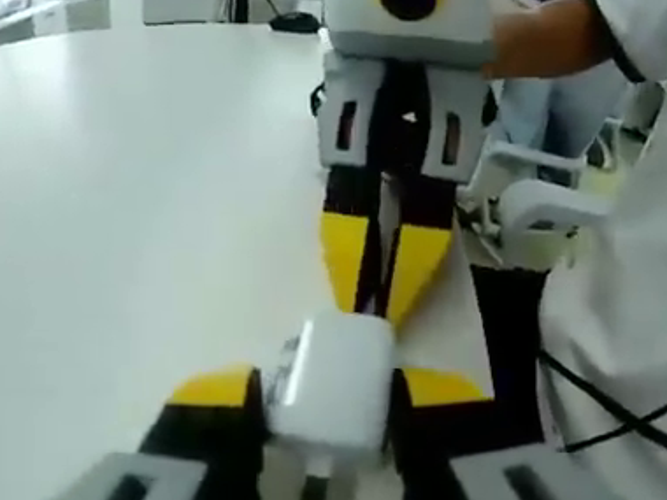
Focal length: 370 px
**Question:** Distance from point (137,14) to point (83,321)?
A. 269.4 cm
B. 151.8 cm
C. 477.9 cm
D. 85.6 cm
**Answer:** C.

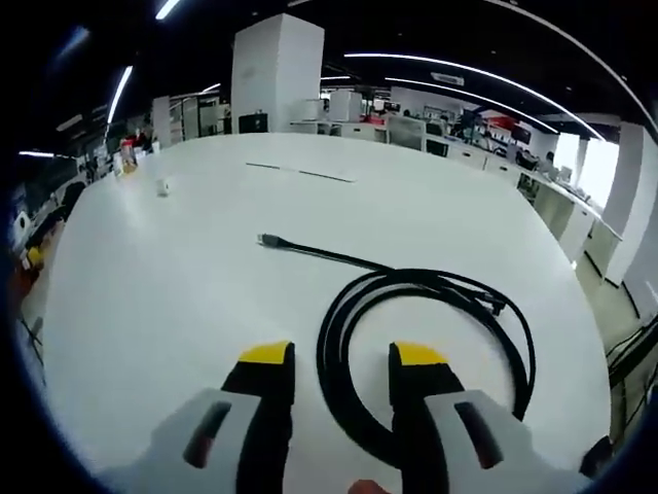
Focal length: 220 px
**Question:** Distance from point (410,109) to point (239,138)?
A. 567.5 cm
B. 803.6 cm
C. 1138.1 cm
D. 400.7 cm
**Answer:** A.

